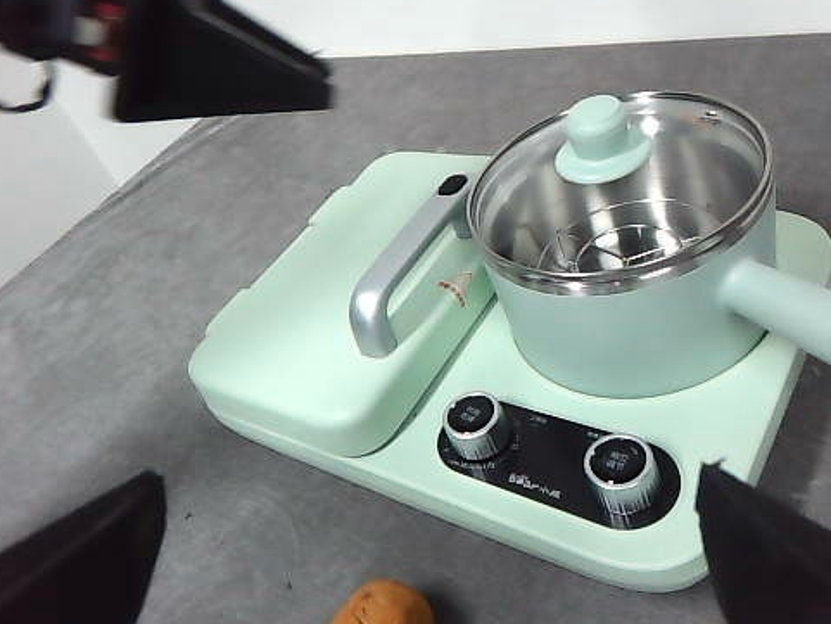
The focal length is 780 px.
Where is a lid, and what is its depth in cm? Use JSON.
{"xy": [621, 189], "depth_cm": 40.8}
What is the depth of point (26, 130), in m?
1.448
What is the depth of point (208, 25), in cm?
31.4
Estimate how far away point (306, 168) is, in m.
0.852
